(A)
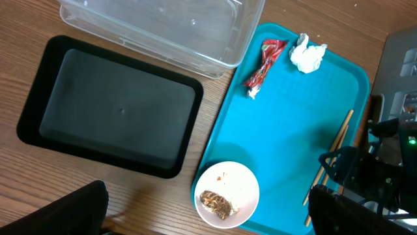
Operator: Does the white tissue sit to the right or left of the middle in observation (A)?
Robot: Right
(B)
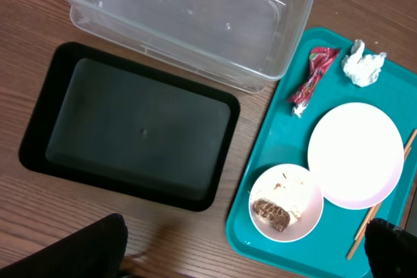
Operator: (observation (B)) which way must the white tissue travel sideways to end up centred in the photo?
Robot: Left
